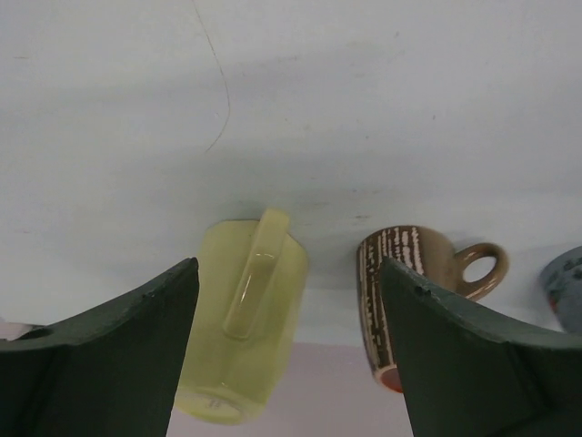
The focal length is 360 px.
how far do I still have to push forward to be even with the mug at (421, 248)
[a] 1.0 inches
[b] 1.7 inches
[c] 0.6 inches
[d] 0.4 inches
[b] 1.7 inches
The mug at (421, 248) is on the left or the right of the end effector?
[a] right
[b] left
[a] right
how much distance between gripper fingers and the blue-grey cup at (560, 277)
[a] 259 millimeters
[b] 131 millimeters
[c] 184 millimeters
[c] 184 millimeters
